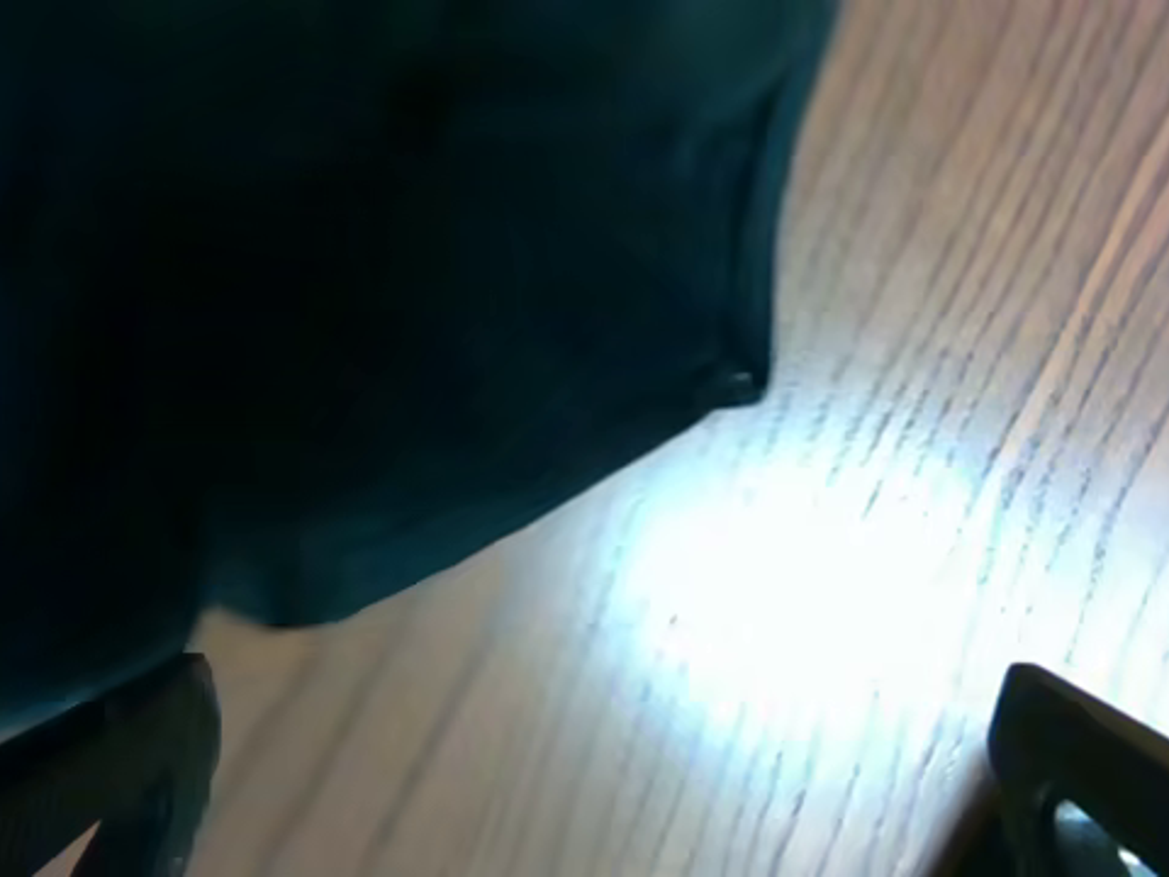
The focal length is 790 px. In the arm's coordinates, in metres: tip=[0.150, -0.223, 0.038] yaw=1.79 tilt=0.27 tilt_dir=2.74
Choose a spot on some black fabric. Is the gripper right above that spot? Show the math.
Black fabric: at (305, 264)
Where the gripper would land: (560, 569)
Offset right in the image ≈ -0.040 m
Offset up in the image ≈ 0.054 m
Image right, in the arm's axes = (cos(yaw), sin(yaw)) = (cos(1.79), sin(1.79)) = (-0.217, 0.976)
Image up, in the arm's axes = (-sin(yaw), cos(yaw)) = (-0.976, -0.217)
Move = offset right × image right + offset up × image up = -0.040 × (-0.217, 0.976) + 0.054 × (-0.976, -0.217) = (-0.044, -0.051) m
Target = tip + move = (0.150, -0.223) + (-0.044, -0.051) = (0.106, -0.274) m
Length of the move = √((-0.044)² + (-0.051)²) = 0.067 m
Lined up (within 0.02 m)? 0.067 ≥ 0.02, so no
